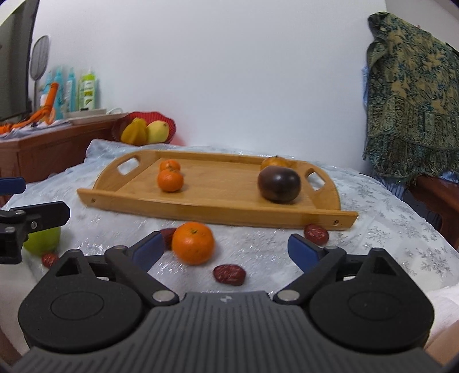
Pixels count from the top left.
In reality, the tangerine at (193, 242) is 4 centimetres wide.
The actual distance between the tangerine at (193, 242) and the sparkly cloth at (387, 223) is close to 30 centimetres.
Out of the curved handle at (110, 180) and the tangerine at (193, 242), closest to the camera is the tangerine.
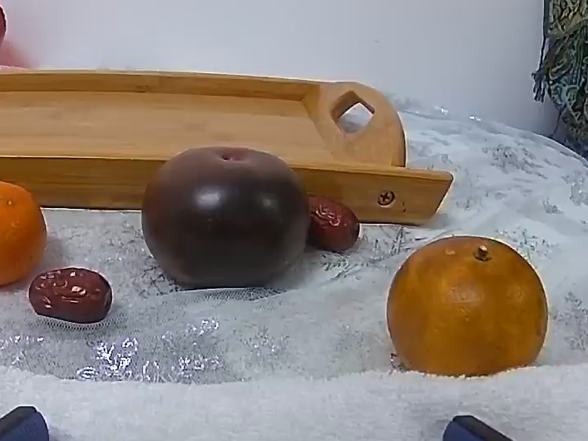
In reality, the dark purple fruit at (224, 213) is 6 centimetres wide.
